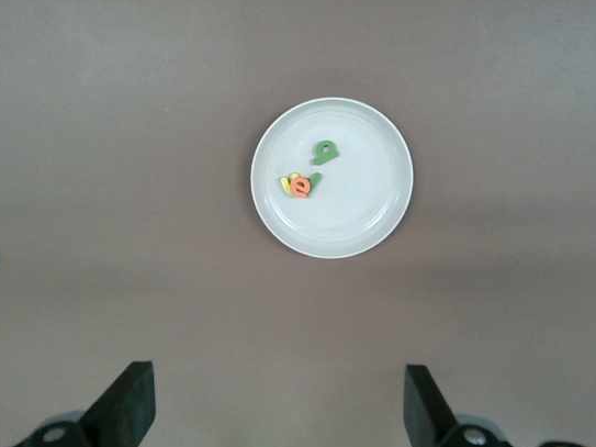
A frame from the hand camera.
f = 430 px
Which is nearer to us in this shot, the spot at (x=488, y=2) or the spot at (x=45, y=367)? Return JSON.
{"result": "spot at (x=488, y=2)"}

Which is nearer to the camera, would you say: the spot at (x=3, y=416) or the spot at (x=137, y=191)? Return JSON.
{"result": "spot at (x=137, y=191)"}

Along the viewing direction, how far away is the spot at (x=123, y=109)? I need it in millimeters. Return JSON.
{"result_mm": 527}

